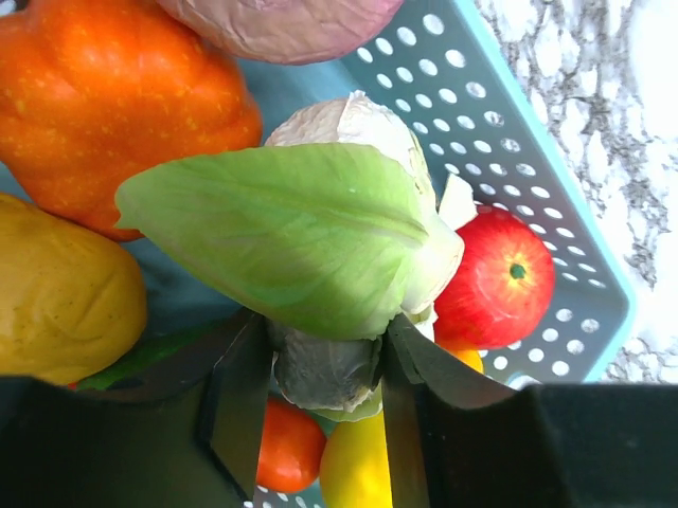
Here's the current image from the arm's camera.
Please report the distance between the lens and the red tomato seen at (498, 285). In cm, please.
Somewhere near 18.2 cm.

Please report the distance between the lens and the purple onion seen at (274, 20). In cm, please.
Somewhere near 10.1 cm.

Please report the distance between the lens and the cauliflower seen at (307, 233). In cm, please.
Somewhere near 9.2 cm.

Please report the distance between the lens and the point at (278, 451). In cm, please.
Somewhere near 19.5 cm.

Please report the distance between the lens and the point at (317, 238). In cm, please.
Somewhere near 9.3 cm.

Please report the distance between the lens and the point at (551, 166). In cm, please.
Somewhere near 17.0 cm.

